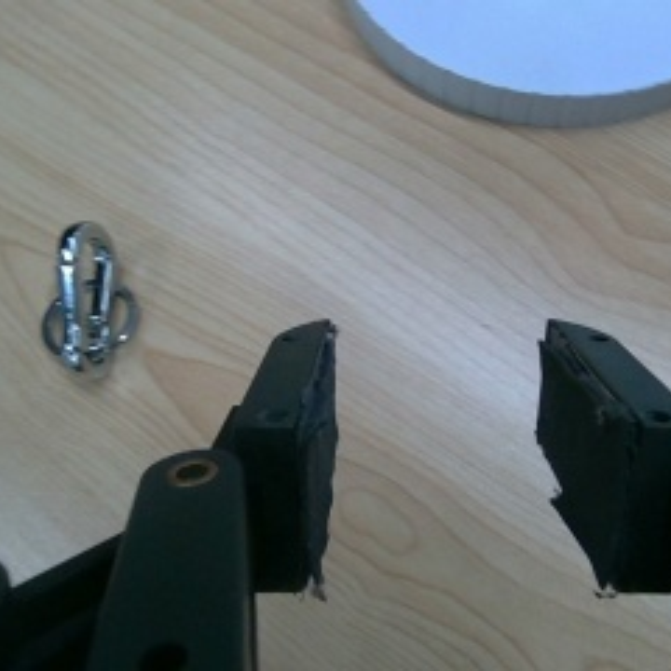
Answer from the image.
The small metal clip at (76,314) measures 24 mm across.
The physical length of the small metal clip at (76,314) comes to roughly 45 mm.
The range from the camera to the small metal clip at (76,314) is 184 mm.
